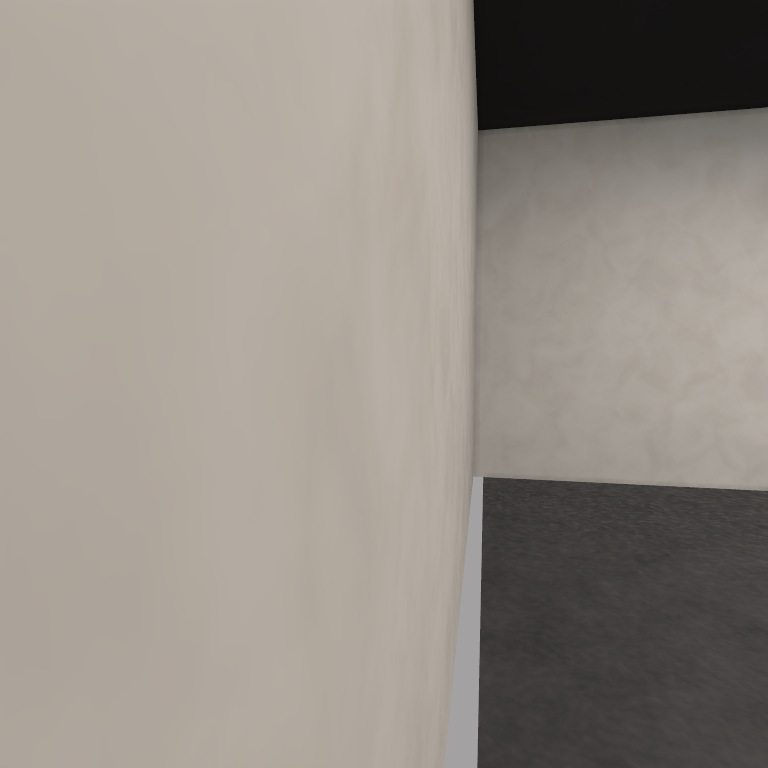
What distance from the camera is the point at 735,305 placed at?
4706 mm

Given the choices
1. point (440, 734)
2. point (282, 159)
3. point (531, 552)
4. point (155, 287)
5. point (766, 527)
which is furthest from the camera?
point (766, 527)

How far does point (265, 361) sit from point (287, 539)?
0.103m

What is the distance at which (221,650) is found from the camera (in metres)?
0.216

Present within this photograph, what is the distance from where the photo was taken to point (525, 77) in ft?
13.365

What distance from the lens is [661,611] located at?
2532mm

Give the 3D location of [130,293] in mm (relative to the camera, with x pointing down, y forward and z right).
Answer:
(-28, 157, -78)

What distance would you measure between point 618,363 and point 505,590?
9.849 feet

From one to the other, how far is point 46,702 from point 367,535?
368 millimetres

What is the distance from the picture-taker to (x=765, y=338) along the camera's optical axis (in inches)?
184.04

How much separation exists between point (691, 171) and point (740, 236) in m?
0.740

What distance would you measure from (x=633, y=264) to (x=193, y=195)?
5.362 meters

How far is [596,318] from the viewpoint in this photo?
4.944 meters

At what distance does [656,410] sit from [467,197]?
3.297m

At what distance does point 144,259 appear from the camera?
0.164 metres

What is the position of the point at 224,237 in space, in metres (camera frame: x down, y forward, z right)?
(-0.061, 0.213, -0.066)

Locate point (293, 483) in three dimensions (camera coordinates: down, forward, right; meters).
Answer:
(0.057, 0.294, -0.052)

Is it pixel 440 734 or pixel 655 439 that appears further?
pixel 655 439

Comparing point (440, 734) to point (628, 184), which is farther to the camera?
point (628, 184)

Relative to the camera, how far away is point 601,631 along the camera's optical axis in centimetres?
234.9

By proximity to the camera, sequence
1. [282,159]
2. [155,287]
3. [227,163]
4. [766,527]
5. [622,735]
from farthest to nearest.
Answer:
[766,527] > [622,735] > [282,159] > [227,163] > [155,287]

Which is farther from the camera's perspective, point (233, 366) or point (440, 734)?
point (440, 734)

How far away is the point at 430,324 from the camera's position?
1.006 m
